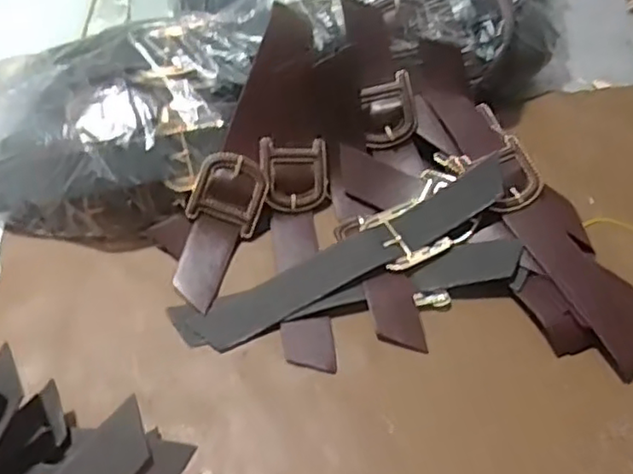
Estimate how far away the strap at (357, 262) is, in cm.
42.9
